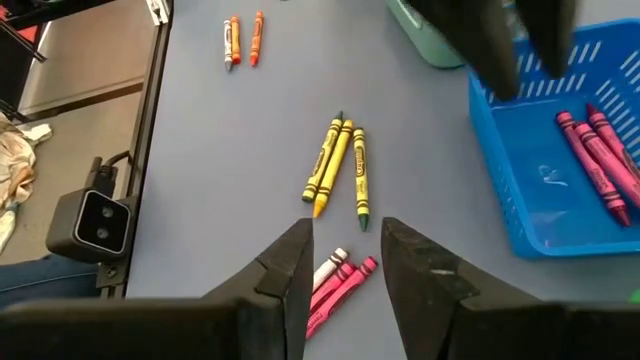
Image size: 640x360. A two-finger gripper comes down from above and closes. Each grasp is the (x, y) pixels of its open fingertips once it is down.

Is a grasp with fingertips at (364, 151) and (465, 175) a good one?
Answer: No

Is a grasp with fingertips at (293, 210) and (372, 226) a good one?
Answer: No

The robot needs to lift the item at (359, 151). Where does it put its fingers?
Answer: [[299, 165], [386, 168]]

